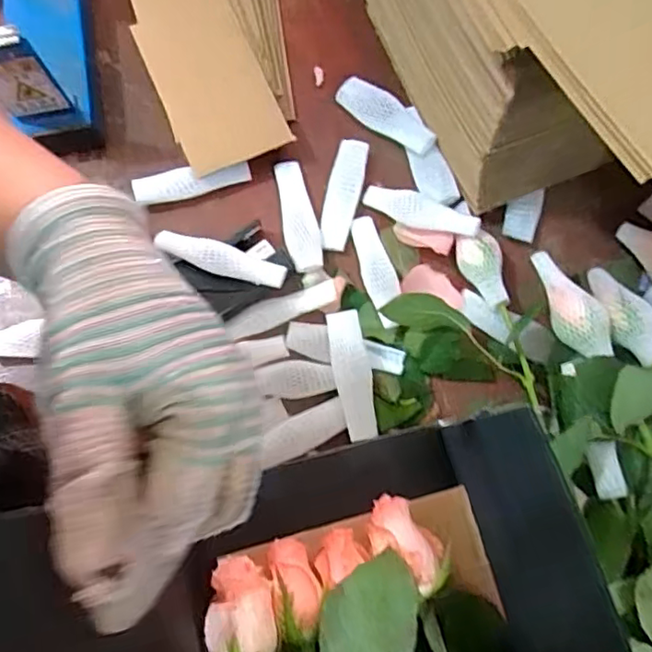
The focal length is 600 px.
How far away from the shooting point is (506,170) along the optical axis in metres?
0.426

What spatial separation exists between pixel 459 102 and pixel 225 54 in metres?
0.282

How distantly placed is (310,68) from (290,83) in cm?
2.1

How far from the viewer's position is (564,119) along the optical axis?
39.2 cm

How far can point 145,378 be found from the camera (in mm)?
187

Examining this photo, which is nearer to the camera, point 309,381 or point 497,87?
point 497,87

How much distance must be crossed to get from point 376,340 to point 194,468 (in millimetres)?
262

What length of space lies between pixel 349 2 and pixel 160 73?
0.203 meters

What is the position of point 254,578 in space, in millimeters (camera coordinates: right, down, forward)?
(-34, 122, 289)

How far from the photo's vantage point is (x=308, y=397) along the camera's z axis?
426mm

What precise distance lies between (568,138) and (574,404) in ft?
0.605

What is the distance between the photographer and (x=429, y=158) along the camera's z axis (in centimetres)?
45.9

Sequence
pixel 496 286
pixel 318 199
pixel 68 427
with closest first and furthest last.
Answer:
pixel 68 427 < pixel 496 286 < pixel 318 199

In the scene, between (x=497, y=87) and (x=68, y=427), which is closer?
(x=68, y=427)

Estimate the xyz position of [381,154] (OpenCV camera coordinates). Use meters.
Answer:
(0.044, -0.136, 0.474)

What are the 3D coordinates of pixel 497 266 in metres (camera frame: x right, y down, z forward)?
(0.121, -0.042, 0.422)

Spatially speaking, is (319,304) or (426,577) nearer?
(426,577)

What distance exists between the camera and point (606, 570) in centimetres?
31.7

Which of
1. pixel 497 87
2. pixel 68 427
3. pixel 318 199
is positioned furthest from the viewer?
pixel 318 199

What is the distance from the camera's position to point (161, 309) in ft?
0.746

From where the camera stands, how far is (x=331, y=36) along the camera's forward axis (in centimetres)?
49.3

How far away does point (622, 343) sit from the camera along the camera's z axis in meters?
0.392

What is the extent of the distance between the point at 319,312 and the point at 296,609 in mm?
206
